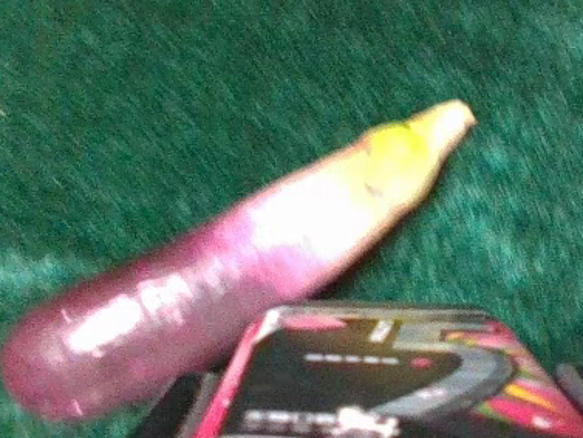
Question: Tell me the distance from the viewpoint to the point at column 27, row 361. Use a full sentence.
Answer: The camera is separated from the point at column 27, row 361 by 11.4 inches.

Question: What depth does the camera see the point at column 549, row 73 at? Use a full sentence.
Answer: The distance between the camera and the point at column 549, row 73 comes out to 12.5 inches.

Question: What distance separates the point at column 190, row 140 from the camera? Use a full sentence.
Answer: The image puts the point at column 190, row 140 at a depth of 12.4 inches.

